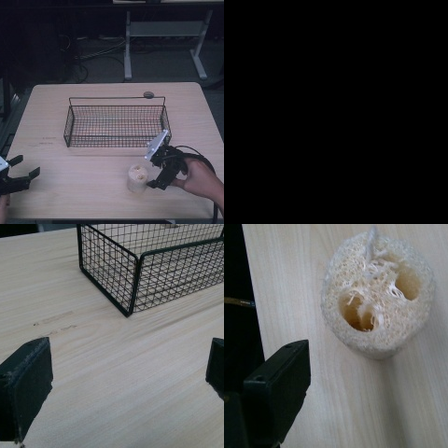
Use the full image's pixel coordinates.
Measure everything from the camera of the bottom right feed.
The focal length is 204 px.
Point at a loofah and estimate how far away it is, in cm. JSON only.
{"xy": [377, 294], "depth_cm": 10.6}
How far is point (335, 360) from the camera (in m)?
0.181
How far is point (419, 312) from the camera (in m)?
0.107
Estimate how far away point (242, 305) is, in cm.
31.7
